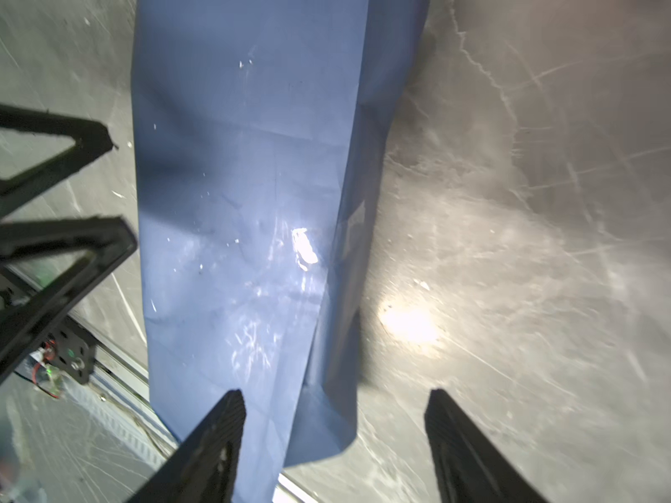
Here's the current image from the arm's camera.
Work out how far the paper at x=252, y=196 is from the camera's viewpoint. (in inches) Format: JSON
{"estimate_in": 5.3}

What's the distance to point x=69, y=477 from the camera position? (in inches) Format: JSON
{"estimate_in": 18.2}

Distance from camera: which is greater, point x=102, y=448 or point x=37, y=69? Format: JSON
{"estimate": "point x=102, y=448"}

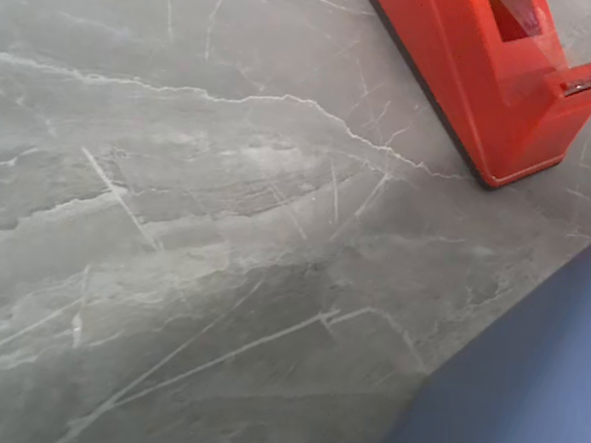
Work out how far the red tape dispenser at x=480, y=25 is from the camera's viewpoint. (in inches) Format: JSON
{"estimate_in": 10.3}

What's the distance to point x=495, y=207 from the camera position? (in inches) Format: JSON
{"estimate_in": 11.2}

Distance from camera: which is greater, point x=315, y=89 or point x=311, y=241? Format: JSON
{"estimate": "point x=315, y=89"}

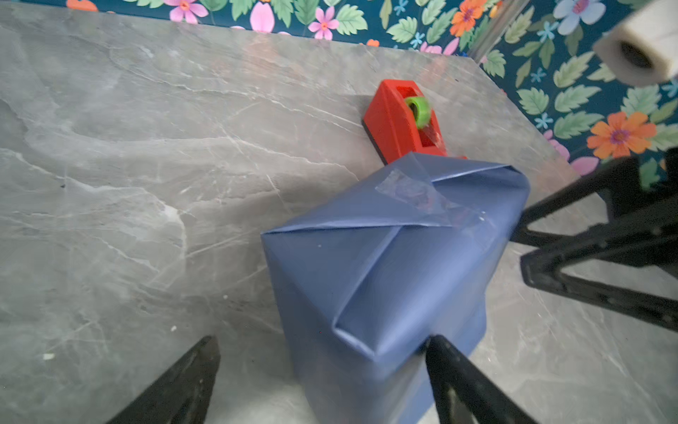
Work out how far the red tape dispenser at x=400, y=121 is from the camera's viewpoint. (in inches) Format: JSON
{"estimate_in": 11.9}

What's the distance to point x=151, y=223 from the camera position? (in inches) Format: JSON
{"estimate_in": 8.3}

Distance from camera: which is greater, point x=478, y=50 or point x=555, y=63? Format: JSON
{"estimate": "point x=478, y=50"}

